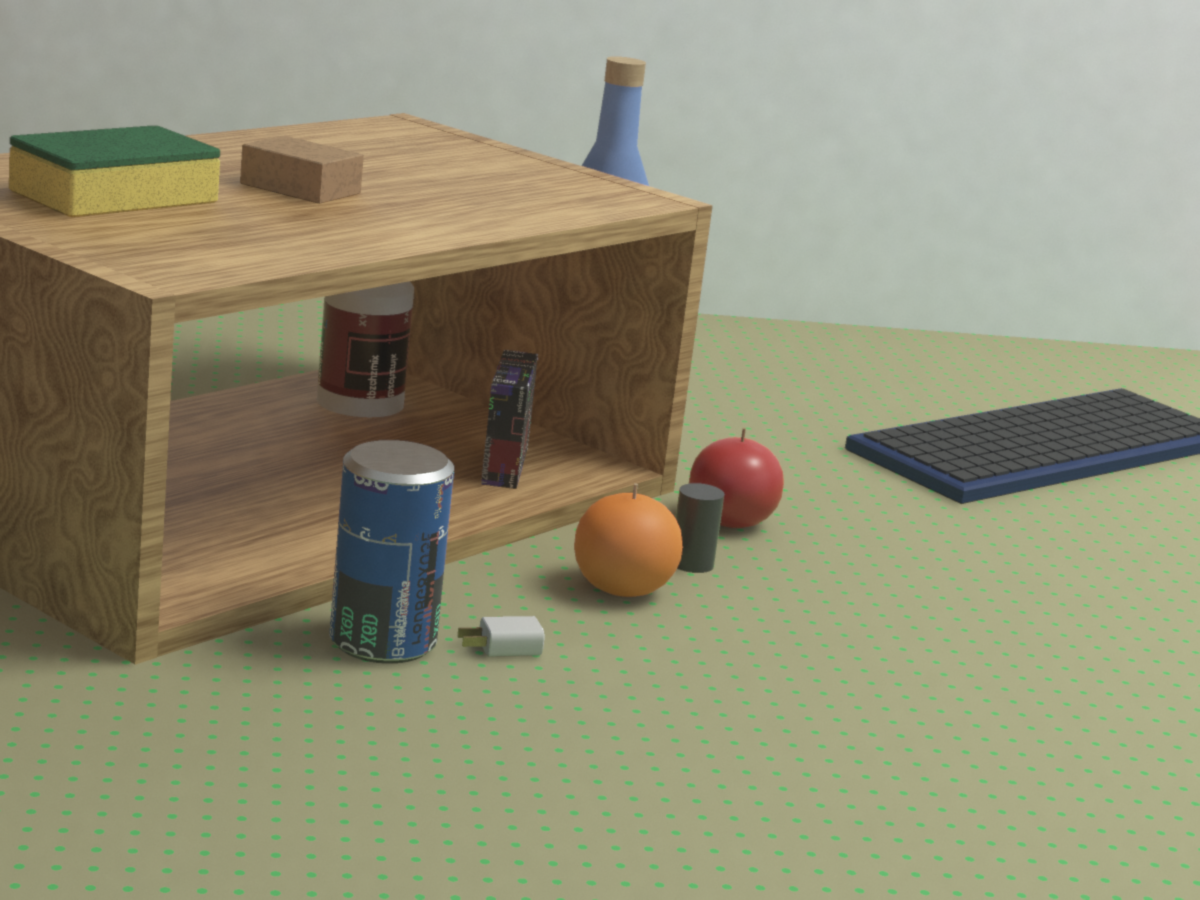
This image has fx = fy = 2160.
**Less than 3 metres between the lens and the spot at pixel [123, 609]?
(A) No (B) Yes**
(B) Yes

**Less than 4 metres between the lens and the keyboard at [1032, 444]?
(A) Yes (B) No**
(A) Yes

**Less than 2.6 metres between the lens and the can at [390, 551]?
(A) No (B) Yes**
(B) Yes

